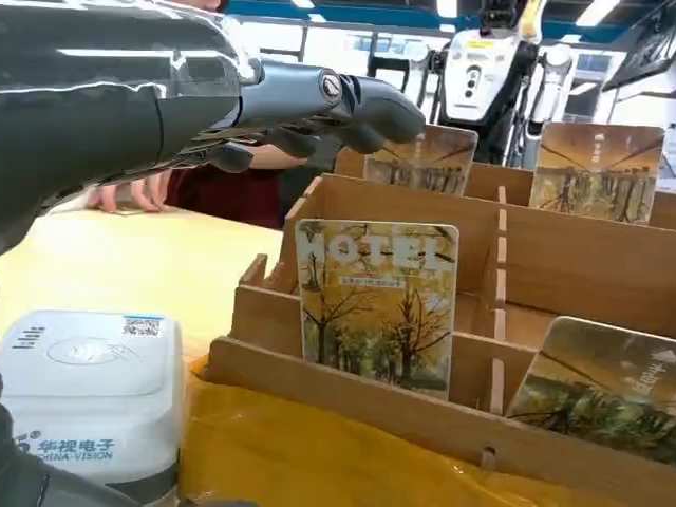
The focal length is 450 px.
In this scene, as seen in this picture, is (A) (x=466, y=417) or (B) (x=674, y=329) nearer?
(A) (x=466, y=417)

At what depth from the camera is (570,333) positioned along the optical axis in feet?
0.387

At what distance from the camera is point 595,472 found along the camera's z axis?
0.128 metres

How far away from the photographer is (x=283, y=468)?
0.498ft

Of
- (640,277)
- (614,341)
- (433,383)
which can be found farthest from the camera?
(640,277)

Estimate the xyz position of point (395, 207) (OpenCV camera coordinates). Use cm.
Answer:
(3.0, -2.5, 24.5)

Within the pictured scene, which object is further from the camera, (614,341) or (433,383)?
(433,383)

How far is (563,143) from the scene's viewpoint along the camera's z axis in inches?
9.28

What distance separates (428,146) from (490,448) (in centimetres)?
14.7

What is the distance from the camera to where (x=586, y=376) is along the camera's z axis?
0.408ft

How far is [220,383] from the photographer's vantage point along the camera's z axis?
15.5cm

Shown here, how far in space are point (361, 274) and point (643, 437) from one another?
92 millimetres

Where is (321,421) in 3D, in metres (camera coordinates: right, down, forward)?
(-0.006, 0.055, 0.147)

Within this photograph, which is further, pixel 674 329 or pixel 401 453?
pixel 674 329

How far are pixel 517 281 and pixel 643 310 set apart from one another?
0.059 m

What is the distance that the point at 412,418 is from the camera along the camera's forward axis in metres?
0.140

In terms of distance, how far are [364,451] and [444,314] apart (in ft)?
0.168

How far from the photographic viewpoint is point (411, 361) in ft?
0.529

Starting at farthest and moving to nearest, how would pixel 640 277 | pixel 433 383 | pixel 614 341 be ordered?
pixel 640 277
pixel 433 383
pixel 614 341

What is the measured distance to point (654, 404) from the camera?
123 millimetres

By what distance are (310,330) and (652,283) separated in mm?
169

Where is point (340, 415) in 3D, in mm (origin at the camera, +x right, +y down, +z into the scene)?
(1, 52, 146)
